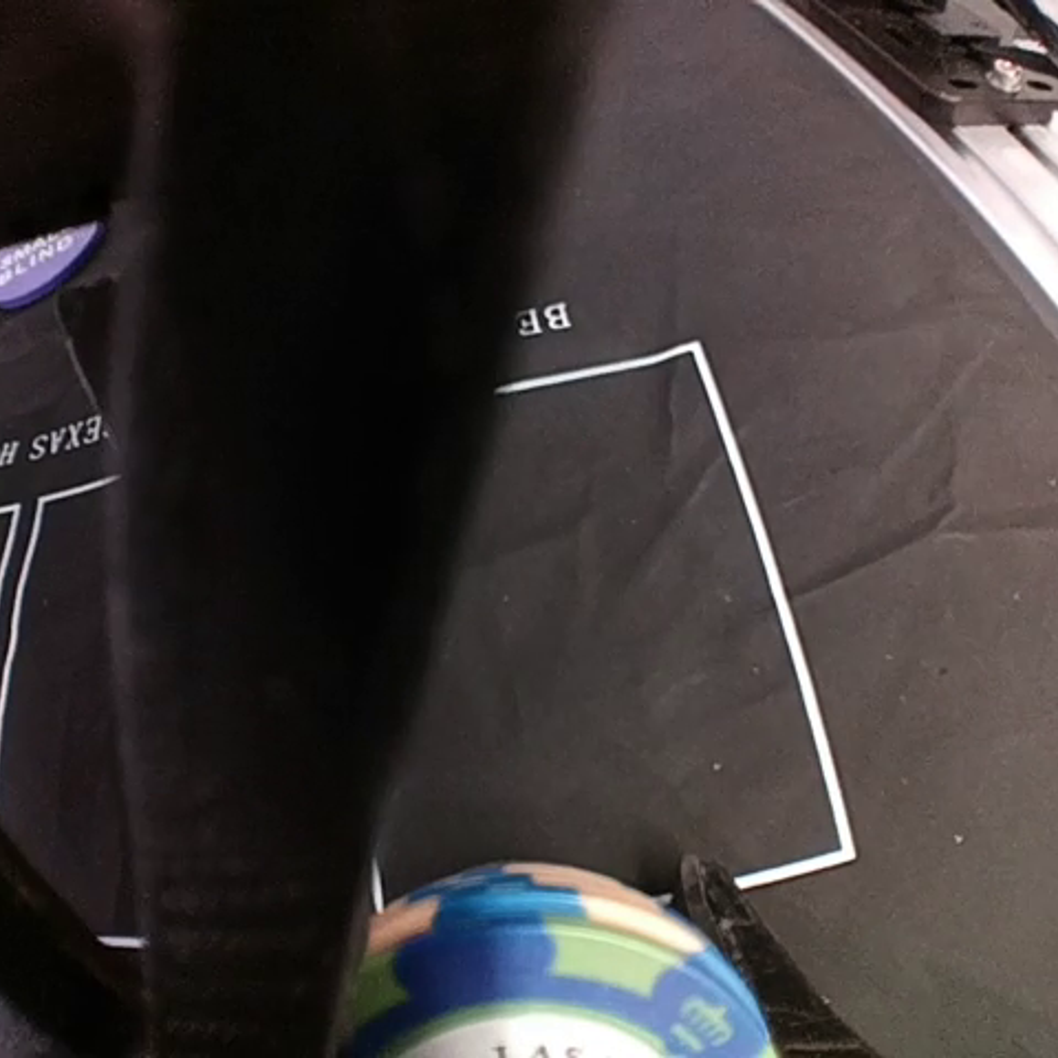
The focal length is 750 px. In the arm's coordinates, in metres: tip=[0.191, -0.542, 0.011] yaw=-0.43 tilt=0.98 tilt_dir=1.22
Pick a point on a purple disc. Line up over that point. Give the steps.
Purple disc: at (40, 261)
Going straight down, the gripper lands at: (524, 900)
Error right in the picture ~ -0.152 m
Error up in the picture ~ 0.165 m
Picture right, in the arm's axes = (cos(yaw), sin(yaw)) = (cos(-0.43), sin(-0.43)) = (0.909, -0.417)
Picture up, in the arm's axes = (-sin(yaw), cos(yaw)) = (0.417, 0.909)
Move = error right * picture right + error up * picture up = -0.152 * (0.909, -0.417) + 0.165 * (0.417, 0.909) = (-0.069, 0.213) m
Target = tip + move = (0.191, -0.542) + (-0.069, 0.213) = (0.122, -0.329) m
Distance to move = sqrt((-0.069)**2 + 0.213**2) = 0.224 m
Already lined up (within 0.02 m)? 0.224 >= 0.02, so no
